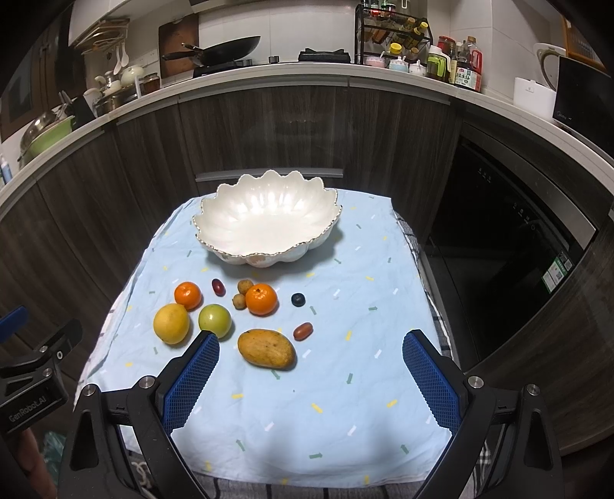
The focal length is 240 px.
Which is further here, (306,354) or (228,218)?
(228,218)

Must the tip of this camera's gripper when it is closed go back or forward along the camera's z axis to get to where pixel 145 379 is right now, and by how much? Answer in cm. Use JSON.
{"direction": "back", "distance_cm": 6.5}

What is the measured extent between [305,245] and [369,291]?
0.411ft

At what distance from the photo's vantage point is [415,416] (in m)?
0.227

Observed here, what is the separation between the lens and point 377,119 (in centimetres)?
64.7

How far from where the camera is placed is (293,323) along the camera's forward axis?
1.099 feet

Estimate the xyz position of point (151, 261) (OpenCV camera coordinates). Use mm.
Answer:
(-330, -7, 414)

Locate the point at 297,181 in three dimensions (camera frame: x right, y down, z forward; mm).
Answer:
(-30, -190, 519)

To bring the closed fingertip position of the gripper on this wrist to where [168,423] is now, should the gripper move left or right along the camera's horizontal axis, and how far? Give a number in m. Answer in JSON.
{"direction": "left", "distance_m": 0.048}

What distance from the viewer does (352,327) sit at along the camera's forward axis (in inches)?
12.85

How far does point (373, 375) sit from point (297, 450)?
0.135 meters

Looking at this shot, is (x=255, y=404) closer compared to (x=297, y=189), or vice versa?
(x=255, y=404)

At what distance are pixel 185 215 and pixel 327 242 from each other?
35.9 cm

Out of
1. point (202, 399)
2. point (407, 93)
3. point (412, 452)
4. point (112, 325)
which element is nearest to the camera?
point (412, 452)

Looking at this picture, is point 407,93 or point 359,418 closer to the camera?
point 359,418

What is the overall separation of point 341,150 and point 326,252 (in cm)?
48.9

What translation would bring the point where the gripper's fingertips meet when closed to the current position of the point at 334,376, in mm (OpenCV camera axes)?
(30, 105, 148)

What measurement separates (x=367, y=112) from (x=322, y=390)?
0.764 meters

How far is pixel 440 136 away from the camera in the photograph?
65.2 cm

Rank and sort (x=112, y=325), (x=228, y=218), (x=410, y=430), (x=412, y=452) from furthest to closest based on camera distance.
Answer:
1. (x=228, y=218)
2. (x=112, y=325)
3. (x=410, y=430)
4. (x=412, y=452)

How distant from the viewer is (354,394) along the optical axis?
258 millimetres

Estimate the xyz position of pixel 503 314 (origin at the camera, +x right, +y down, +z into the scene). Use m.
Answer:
(0.548, 0.142, 0.495)

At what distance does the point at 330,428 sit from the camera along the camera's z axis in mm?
227

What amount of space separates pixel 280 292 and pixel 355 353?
5.96 inches

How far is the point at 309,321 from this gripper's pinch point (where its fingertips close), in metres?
0.212

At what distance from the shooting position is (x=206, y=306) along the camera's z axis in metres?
0.304

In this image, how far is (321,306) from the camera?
354 millimetres
